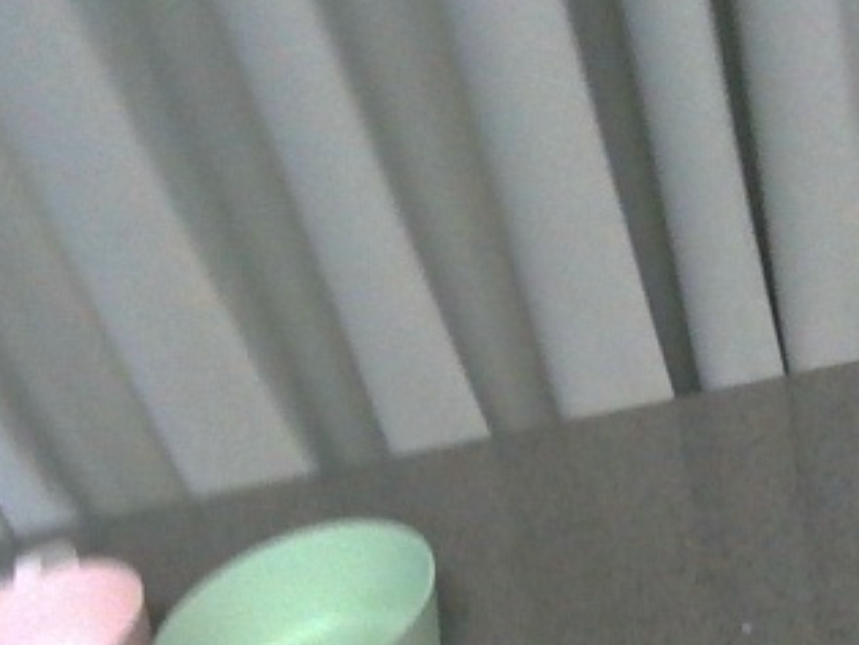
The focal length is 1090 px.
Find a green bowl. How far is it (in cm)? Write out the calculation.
Position in the image: (324, 610)
Opposite edges: (156, 640), (439, 640)
Size in the image = 439 − 156 = 283 px
Real size ≈ 11.9 cm
Depth = focal length × real size ÷ size in the image = 1090 × 11.9 ÷ 283 = 45.8 cm
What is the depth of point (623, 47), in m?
0.54
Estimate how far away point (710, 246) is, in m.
0.57
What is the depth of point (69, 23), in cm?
52.1
